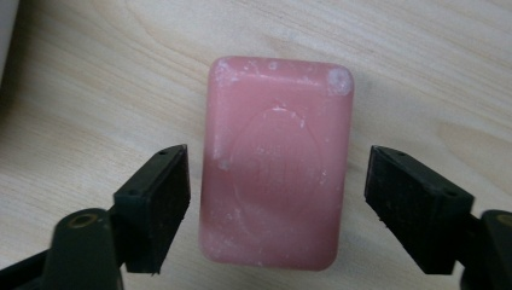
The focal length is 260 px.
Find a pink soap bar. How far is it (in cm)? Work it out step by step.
Location: (279, 99)
Edges: (266, 265), (283, 60)
Apparent span = √((283 - 266)² + (265 - 60)²) = 206 px
Actual span ≈ 7.5 cm
Depth = focal length · actual span / apparent span = 260 · 7.5 / 206 = 9.5 cm
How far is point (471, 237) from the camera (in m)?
0.063
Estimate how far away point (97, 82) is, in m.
0.119
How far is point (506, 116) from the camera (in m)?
0.118
